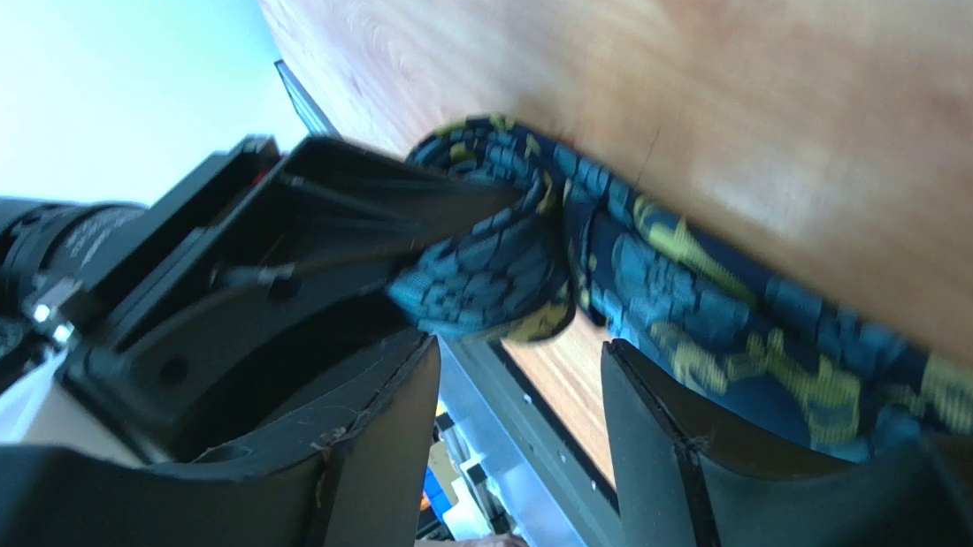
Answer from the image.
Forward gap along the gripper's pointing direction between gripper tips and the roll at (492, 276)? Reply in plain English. Roughly 24 millimeters.
